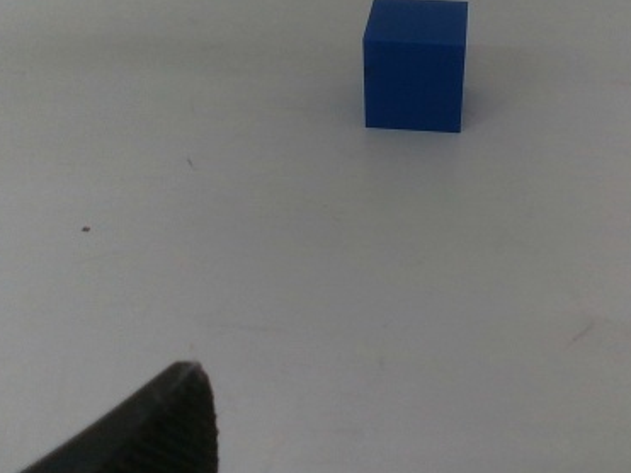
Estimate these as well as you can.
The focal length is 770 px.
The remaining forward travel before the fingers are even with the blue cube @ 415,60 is 29 cm.
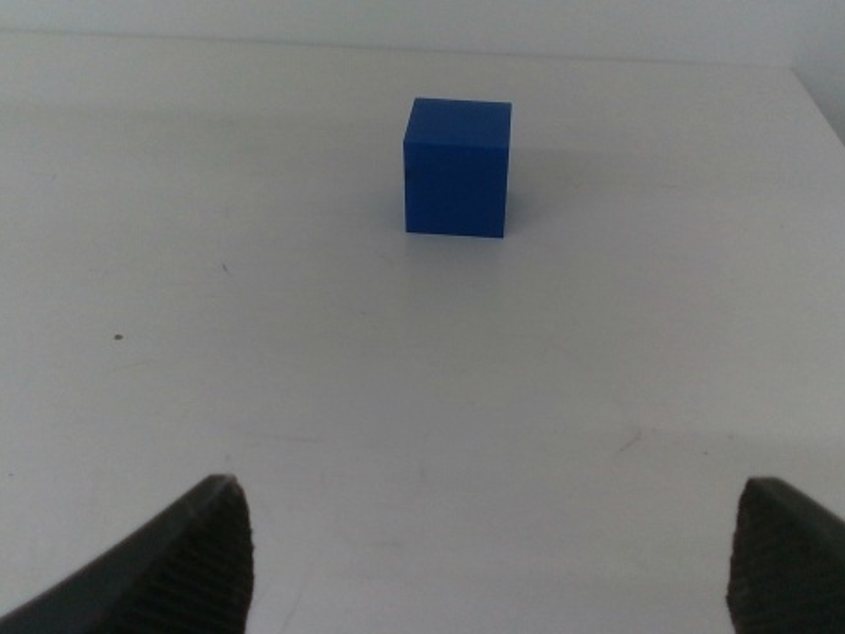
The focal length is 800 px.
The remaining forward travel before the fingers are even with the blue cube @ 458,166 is 29 cm.
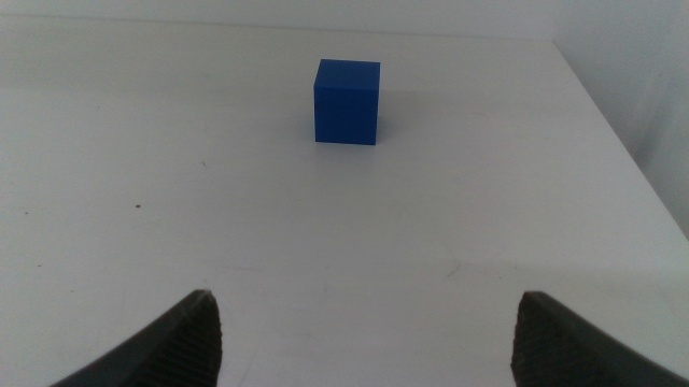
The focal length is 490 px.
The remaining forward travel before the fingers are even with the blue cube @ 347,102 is 29 cm.
